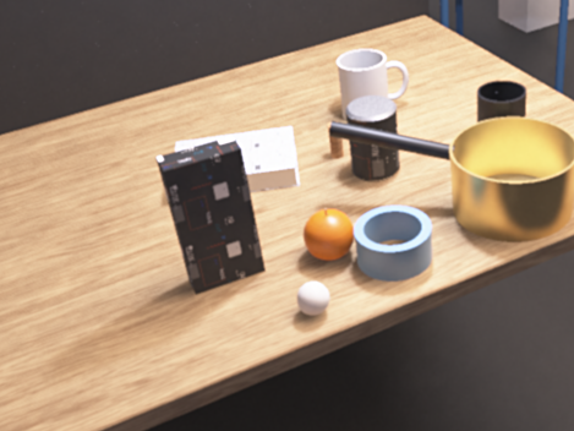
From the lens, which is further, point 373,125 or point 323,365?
point 323,365

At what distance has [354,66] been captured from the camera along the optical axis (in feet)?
4.511

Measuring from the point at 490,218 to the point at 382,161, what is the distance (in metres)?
0.210

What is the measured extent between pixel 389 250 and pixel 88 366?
1.251 ft

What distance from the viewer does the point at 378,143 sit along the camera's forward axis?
1101mm

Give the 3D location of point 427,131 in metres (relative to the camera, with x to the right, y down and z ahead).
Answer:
(0.229, -0.137, 1.309)

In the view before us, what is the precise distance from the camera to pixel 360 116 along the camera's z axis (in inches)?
45.26

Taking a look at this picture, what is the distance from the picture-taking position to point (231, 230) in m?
1.015

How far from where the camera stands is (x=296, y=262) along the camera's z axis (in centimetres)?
107.3

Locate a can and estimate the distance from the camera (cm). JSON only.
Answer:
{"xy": [370, 157], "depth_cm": 117.9}

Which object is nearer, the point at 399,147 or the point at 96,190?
the point at 399,147

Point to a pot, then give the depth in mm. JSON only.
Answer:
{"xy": [503, 161], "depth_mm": 1159}

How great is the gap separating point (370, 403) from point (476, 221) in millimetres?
794

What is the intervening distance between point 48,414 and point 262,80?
2.696 feet

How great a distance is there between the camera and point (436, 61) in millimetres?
1520

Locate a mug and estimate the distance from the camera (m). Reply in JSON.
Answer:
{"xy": [366, 77], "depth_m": 1.305}

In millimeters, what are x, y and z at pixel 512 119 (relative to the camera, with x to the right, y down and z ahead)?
(317, -136, 1121)

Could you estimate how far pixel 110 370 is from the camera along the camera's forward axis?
95.6 cm

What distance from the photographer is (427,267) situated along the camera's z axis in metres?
1.024
